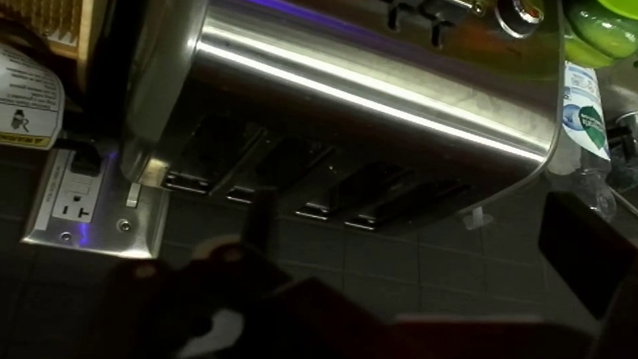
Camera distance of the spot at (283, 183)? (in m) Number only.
0.418
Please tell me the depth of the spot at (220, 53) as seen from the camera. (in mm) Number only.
274
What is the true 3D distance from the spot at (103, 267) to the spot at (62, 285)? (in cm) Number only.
3.5
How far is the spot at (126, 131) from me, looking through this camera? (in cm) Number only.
36.5
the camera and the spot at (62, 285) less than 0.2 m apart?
no
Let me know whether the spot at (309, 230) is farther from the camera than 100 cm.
no
